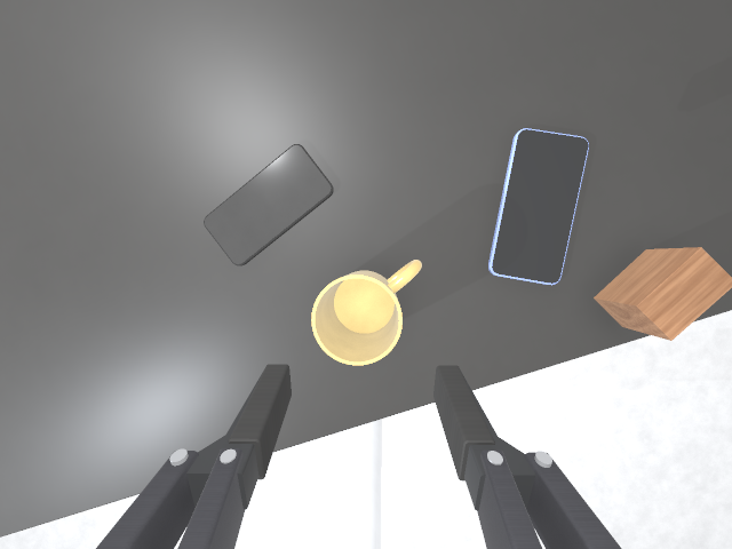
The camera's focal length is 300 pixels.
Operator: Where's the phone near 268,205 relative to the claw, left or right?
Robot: Left, that's it.
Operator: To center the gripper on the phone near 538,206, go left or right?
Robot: Confirmed: right.
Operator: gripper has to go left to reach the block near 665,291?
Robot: No.
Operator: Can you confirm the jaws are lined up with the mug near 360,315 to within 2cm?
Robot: No.
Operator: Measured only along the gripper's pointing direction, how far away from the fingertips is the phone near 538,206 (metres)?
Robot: 0.207m more.
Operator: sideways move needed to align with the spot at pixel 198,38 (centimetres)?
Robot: Roughly 18.7cm to the left.
